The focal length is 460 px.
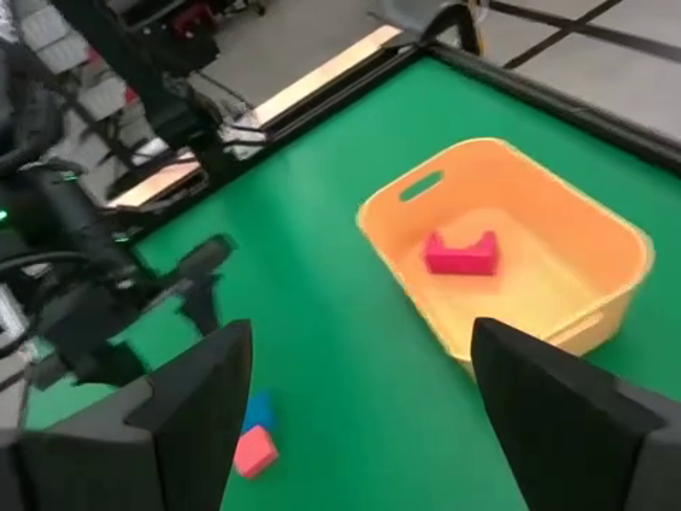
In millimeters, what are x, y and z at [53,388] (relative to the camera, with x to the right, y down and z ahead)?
(-355, 164, 542)

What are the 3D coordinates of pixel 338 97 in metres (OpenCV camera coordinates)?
(-0.005, -0.240, 0.698)

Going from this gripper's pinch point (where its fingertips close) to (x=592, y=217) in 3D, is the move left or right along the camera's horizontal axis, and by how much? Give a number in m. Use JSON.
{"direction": "right", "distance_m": 0.173}

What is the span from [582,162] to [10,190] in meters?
0.479

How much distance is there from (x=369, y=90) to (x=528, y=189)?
38.4cm

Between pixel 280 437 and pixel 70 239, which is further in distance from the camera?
pixel 280 437

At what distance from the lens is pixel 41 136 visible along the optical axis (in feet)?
0.955

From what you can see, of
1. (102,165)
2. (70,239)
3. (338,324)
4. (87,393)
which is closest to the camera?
(70,239)

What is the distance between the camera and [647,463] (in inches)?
2.32

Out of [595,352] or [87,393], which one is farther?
[87,393]

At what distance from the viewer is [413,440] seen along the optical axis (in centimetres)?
34.9

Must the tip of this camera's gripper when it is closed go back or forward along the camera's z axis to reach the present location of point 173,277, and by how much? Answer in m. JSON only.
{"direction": "forward", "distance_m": 0.234}

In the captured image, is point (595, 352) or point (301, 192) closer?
point (595, 352)

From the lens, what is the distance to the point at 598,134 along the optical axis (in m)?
0.466

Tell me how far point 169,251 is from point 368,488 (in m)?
0.440

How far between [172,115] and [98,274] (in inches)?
14.86

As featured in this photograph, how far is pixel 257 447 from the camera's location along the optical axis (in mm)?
377

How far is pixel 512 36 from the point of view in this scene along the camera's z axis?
2164mm

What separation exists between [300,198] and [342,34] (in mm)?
2605

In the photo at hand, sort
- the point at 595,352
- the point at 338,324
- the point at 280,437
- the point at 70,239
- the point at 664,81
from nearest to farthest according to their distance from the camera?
the point at 70,239, the point at 595,352, the point at 280,437, the point at 338,324, the point at 664,81

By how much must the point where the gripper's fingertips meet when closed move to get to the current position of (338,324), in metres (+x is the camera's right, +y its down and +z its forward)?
(-0.007, 0.048, 0.337)

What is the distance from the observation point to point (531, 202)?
39.8 cm

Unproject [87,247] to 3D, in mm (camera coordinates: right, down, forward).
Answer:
(-176, -5, 308)

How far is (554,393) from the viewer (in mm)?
76

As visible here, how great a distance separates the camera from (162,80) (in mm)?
578

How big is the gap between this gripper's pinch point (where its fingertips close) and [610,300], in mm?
232

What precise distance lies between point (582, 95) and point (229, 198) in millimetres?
1579
